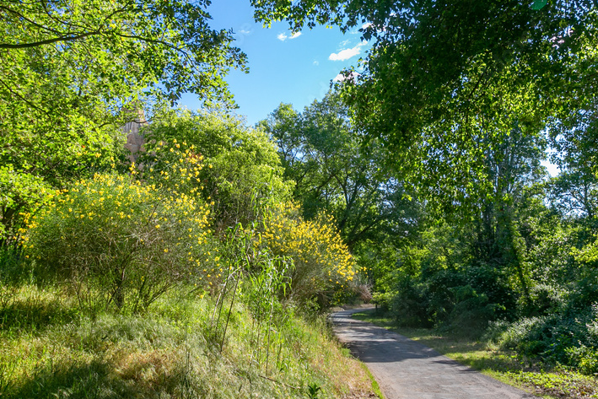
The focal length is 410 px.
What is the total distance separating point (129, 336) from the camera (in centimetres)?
598

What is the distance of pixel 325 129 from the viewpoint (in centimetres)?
2654

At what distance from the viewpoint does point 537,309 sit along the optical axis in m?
17.7

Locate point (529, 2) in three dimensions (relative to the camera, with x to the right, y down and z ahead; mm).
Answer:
(3054, -2609, 5408)

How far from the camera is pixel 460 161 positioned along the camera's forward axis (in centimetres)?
709

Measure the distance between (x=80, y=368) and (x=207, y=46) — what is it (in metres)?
4.76

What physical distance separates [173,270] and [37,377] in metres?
3.18

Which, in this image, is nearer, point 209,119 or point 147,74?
point 147,74

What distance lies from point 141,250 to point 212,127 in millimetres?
11745

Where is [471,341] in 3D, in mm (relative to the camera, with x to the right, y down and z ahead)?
(8209, 6726, 19490)

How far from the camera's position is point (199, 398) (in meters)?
4.87

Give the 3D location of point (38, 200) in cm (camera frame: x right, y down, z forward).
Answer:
(-381, 1, 597)

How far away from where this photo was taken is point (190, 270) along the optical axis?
306 inches

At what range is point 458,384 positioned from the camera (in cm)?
1038

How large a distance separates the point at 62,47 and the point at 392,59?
18.6 feet

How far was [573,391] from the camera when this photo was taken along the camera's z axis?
9.08 meters

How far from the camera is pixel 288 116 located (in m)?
29.8

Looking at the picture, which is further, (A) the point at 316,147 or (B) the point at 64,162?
(A) the point at 316,147

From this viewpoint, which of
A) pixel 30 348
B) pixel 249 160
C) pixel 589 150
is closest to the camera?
pixel 30 348

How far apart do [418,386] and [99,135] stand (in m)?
9.07

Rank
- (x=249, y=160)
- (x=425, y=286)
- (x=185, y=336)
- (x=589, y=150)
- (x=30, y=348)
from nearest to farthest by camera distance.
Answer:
1. (x=30, y=348)
2. (x=185, y=336)
3. (x=589, y=150)
4. (x=249, y=160)
5. (x=425, y=286)

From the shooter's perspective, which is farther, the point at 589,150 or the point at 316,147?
the point at 316,147

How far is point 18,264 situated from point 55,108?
310 centimetres
